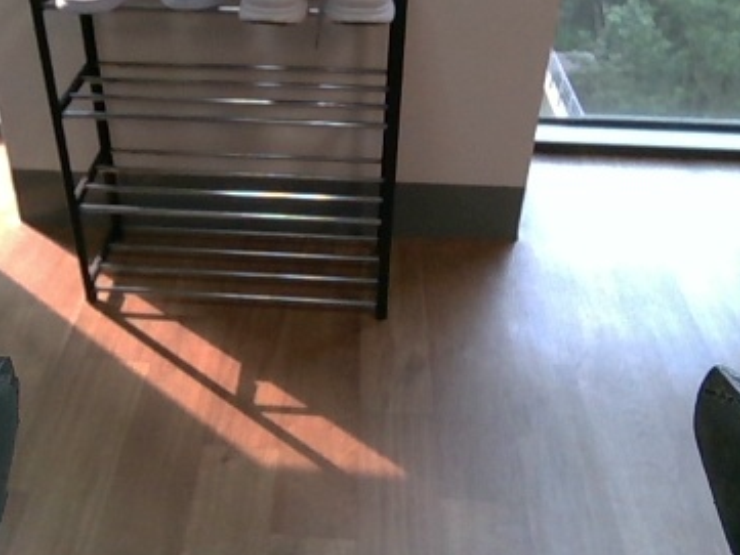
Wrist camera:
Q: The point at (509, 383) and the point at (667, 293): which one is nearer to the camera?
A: point at (509, 383)
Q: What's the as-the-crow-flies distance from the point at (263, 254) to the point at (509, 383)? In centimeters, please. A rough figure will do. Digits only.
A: 44
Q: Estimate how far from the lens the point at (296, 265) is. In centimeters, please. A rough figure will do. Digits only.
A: 133
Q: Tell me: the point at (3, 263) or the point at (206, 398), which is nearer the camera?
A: point at (206, 398)
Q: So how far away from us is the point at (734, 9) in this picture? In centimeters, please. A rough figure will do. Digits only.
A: 163
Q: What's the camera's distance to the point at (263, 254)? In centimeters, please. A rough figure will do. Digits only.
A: 132
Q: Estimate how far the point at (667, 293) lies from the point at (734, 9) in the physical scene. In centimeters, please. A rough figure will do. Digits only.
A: 68
